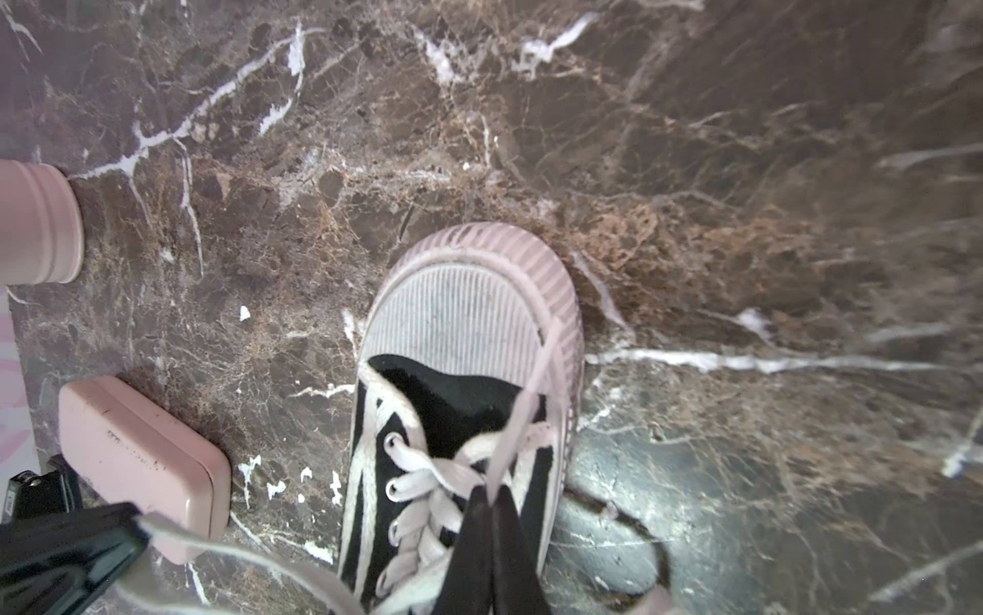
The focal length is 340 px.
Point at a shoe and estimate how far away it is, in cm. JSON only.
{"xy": [472, 340], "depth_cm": 11.5}
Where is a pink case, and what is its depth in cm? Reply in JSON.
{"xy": [141, 457], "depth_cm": 23.0}
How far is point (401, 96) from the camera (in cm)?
15.6
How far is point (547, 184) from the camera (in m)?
0.137
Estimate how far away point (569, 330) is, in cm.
11.6
